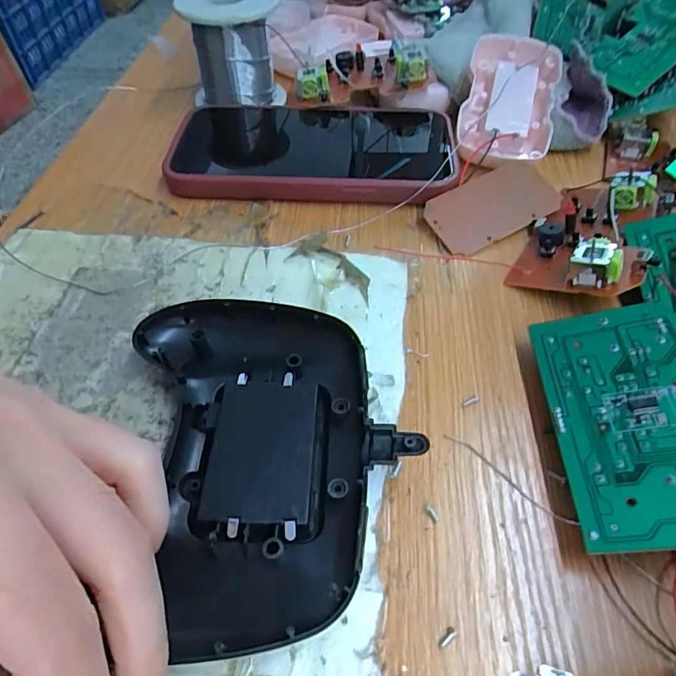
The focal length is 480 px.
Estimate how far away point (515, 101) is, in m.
0.286
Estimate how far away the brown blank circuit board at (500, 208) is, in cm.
26.0
